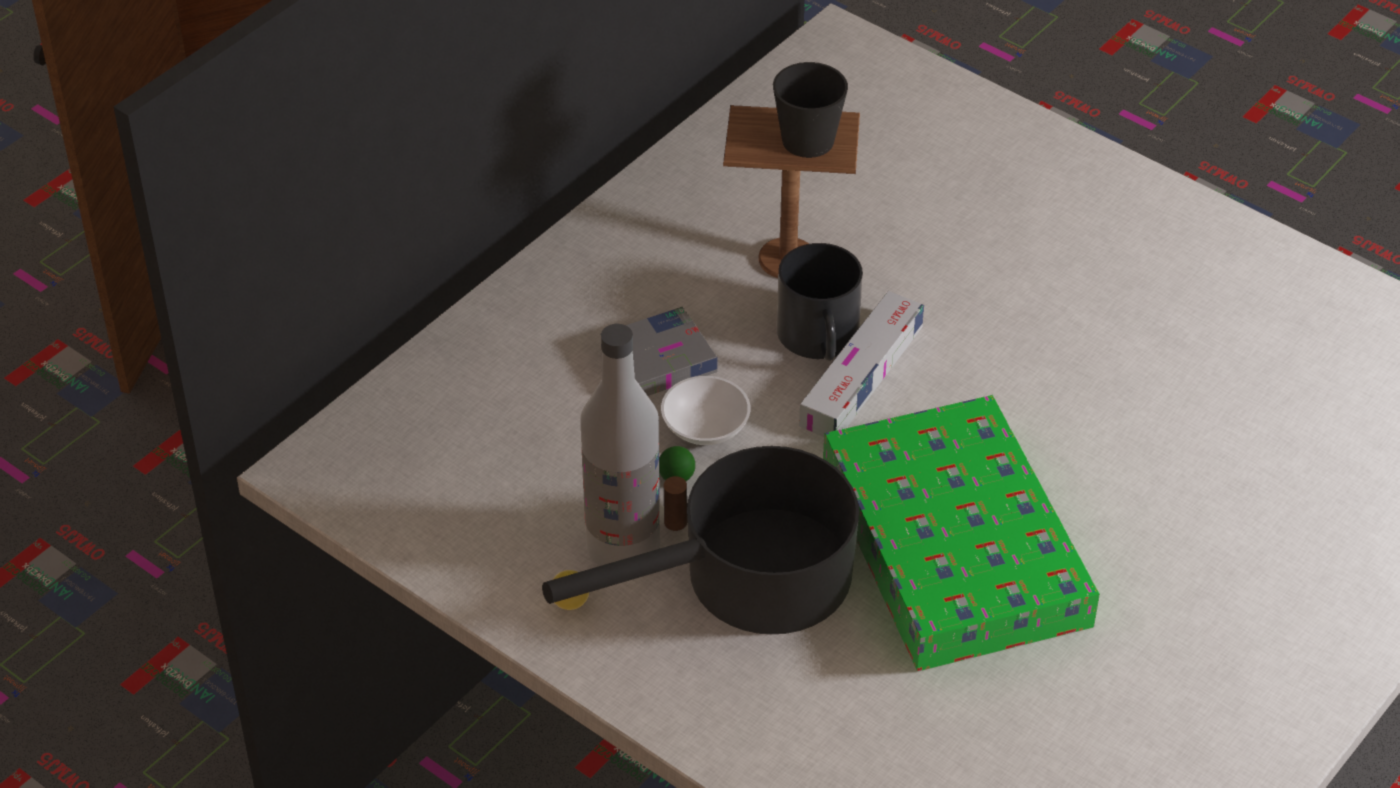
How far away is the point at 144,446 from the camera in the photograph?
3807 millimetres

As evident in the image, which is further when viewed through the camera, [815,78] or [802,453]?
[815,78]

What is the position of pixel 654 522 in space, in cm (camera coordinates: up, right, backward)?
(-12.9, -4.6, -263.2)

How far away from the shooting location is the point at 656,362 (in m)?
2.828

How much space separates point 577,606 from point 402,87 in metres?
0.581

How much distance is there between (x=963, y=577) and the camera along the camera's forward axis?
258.3 centimetres

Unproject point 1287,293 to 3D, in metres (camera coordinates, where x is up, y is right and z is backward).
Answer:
(0.113, 0.659, -2.940)

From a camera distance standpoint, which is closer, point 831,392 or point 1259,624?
point 1259,624

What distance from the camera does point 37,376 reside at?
12.810 feet

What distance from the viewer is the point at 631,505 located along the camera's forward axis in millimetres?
2587

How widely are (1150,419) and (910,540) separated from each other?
352mm

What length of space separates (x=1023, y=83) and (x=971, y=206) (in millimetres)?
1393

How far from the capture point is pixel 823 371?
2854mm

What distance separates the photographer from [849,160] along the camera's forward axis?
2815mm

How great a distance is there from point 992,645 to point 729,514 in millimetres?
310

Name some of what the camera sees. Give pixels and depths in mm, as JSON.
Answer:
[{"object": "bowl", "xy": [705, 409], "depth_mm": 2809}, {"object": "box", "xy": [861, 365], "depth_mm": 2811}]

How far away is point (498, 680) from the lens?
3514mm

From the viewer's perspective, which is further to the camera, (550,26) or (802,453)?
(550,26)
